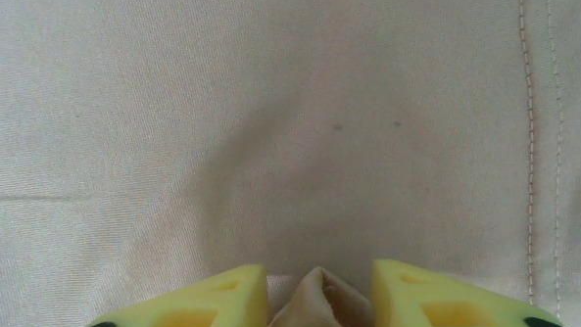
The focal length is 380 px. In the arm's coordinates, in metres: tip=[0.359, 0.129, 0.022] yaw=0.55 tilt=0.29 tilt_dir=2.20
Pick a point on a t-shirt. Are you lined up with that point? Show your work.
T-shirt: pixel (314, 96)
Going straight down, the gripper lands at: (319, 280)
Offset right in the image ≈ 0.000 m
Offset up in the image ≈ 0.044 m
Image right, in the arm's axes = (cos(yaw), sin(yaw)) = (cos(0.55), sin(0.55)) = (0.853, 0.523)
Image up, in the arm's axes = (-sin(yaw), cos(yaw)) = (-0.523, 0.853)
Move = offset right * image right + offset up * image up = 0.000 * (0.853, 0.523) + 0.044 * (-0.523, 0.853) = (-0.023, 0.038) m
New position = tip + move = (0.359, 0.129) + (-0.023, 0.038) = (0.336, 0.167) m
Length of the move = sqrt((-0.023)^2 + 0.038^2) = 0.044 m
Lined up (within 0.02 m)? 0.044 >= 0.02, so no
